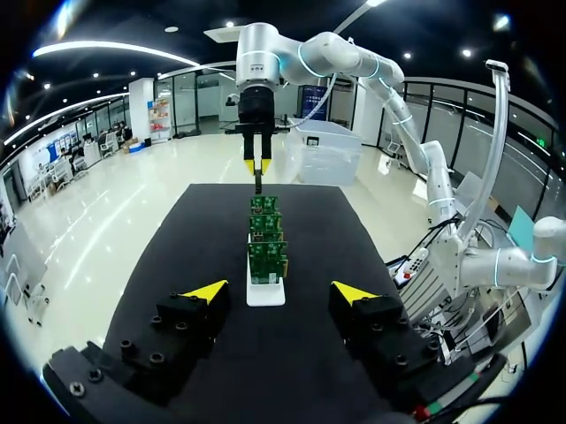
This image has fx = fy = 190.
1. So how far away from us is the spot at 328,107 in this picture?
4.73 metres
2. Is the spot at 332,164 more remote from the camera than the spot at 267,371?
Yes
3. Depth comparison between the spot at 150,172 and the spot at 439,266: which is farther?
The spot at 150,172
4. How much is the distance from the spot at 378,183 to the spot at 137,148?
6.30 metres
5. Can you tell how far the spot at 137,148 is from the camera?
4.03 metres
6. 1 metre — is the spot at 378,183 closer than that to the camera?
No
